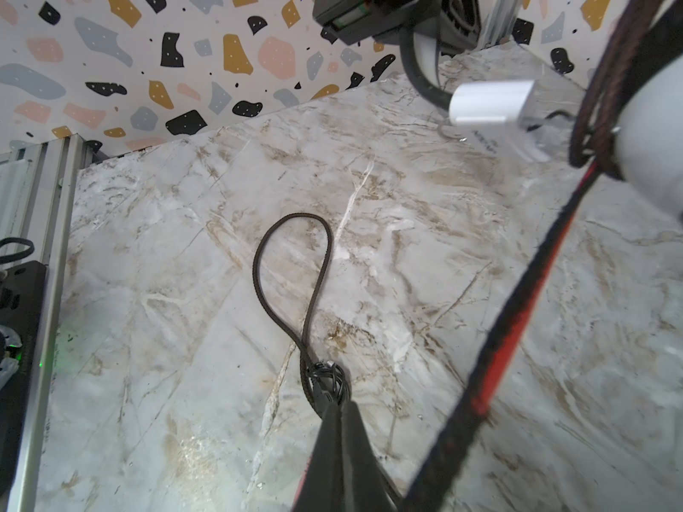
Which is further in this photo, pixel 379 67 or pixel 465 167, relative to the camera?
pixel 379 67

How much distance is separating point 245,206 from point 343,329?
18.1cm

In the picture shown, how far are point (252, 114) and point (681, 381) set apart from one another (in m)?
0.594

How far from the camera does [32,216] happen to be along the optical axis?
0.342 m

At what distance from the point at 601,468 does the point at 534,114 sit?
238 mm

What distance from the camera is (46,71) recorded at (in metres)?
0.360

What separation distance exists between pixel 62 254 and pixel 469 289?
1.415 feet

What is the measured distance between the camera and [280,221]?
1.055ft

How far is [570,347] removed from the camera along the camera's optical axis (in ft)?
0.805

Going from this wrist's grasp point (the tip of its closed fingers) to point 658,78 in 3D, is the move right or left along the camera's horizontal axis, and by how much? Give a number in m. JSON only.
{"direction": "right", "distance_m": 0.087}

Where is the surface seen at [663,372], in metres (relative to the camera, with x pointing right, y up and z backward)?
(0.260, -0.088, -0.233)

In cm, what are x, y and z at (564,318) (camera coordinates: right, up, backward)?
(20.0, -5.2, -25.8)

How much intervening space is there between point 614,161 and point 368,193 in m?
0.252

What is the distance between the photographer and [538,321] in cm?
25.7

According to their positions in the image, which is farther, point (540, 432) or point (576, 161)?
point (540, 432)

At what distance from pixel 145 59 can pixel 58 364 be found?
0.364 m

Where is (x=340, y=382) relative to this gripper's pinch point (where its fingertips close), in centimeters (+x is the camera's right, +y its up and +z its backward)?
(0.0, -4.5, -13.8)

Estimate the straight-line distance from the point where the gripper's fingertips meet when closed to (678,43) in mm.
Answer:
134

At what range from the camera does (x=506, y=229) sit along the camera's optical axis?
306 millimetres

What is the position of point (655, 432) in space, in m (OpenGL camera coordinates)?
(0.232, -0.122, -0.214)

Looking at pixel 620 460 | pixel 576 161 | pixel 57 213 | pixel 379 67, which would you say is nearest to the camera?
pixel 576 161

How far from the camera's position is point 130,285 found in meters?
0.294

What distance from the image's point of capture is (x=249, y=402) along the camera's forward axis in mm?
235

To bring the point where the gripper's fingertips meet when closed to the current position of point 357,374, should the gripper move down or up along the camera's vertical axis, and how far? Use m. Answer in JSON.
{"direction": "down", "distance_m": 0.044}

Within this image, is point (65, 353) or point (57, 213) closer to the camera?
point (65, 353)

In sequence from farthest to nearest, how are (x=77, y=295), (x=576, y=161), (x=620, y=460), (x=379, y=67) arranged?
(x=379, y=67) → (x=77, y=295) → (x=620, y=460) → (x=576, y=161)

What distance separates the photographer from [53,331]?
273mm
